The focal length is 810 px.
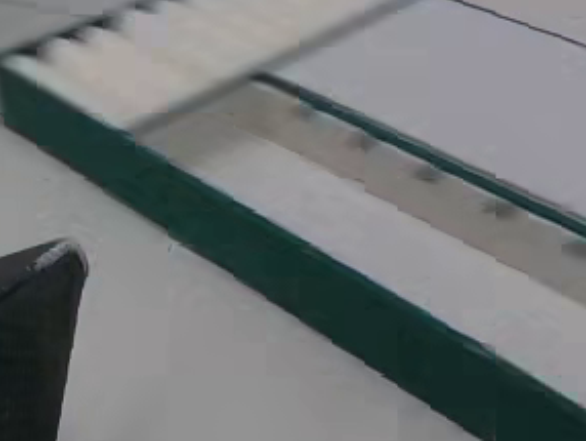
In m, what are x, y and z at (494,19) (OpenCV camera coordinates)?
(0.078, -0.077, 0.306)

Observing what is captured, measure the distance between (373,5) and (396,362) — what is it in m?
0.176

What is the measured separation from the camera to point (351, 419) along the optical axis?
0.597ft

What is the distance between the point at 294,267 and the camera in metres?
0.197

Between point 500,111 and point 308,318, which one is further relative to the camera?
point 500,111

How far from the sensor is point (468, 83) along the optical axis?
0.868 feet

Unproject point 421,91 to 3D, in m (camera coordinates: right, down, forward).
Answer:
(0.041, -0.041, 0.259)

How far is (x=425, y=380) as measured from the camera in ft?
0.599

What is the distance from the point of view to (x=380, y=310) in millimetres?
183

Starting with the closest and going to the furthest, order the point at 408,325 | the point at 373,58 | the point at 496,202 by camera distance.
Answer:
the point at 408,325 < the point at 496,202 < the point at 373,58

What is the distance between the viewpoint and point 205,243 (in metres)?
0.219

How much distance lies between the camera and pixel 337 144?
241mm

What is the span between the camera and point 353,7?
31.4cm

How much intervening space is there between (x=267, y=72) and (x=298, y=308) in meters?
0.092

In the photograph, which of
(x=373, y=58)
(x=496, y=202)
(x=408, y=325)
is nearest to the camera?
(x=408, y=325)

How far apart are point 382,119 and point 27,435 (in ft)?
0.588

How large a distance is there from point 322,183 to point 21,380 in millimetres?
161

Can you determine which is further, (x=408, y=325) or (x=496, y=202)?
(x=496, y=202)

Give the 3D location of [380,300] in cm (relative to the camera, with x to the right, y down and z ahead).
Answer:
(1.9, 1.8, 18.0)

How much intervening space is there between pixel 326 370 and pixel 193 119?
0.305 ft

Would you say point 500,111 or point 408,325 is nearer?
point 408,325

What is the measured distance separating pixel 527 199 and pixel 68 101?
13.5 cm

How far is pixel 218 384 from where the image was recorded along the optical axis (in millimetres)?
188
